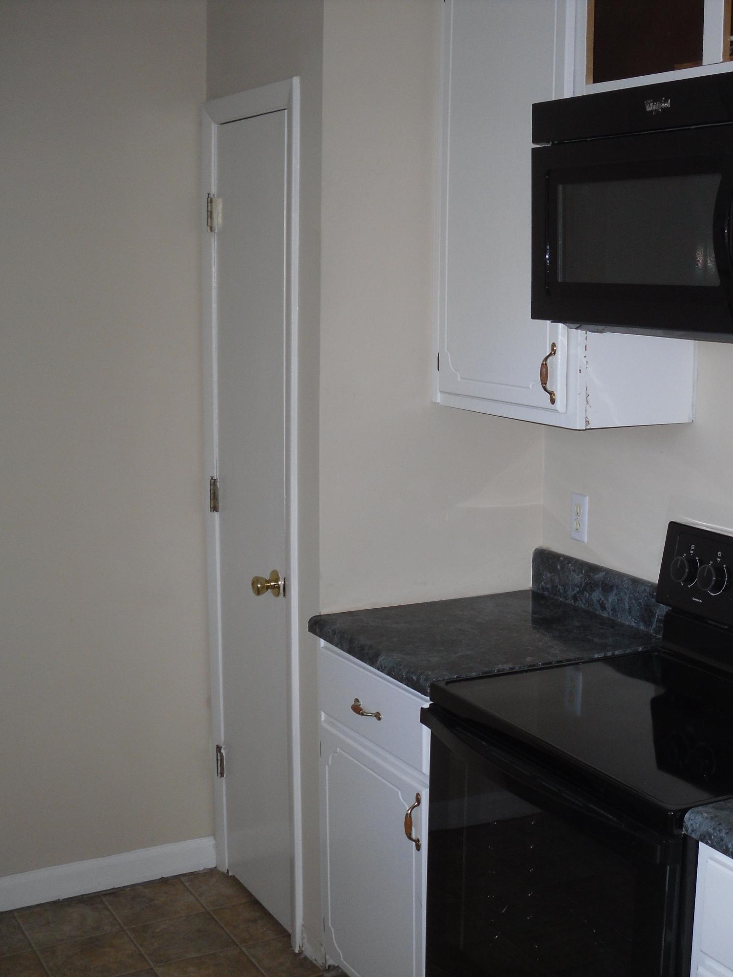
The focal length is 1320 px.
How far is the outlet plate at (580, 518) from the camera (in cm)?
322.2
